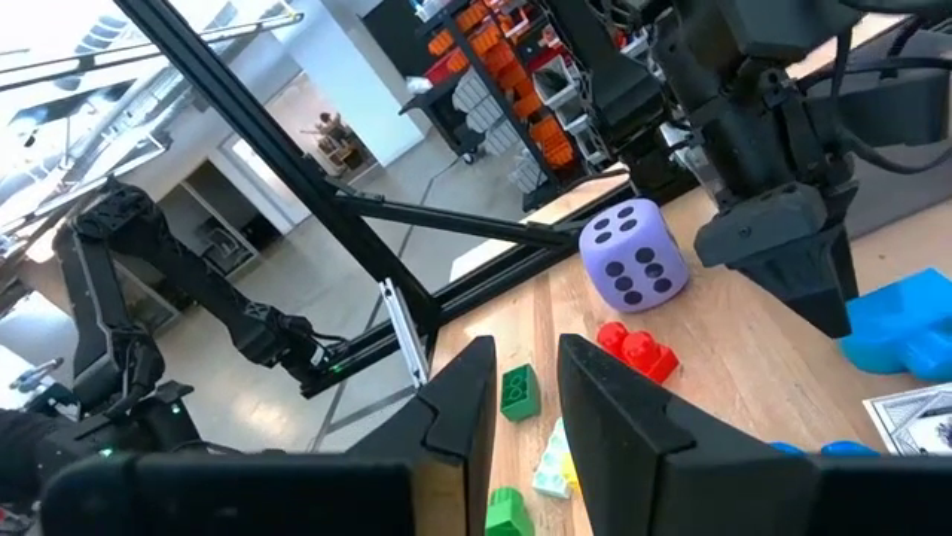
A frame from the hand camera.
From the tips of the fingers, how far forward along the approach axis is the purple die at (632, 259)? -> 31 cm
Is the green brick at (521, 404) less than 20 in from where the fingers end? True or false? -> True
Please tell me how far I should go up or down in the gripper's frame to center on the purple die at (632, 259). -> Down: 9 cm
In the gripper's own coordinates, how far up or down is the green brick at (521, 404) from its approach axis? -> Down: 21 cm
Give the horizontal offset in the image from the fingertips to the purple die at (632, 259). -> Right: 13 cm
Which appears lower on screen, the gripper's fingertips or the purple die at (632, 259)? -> The gripper's fingertips
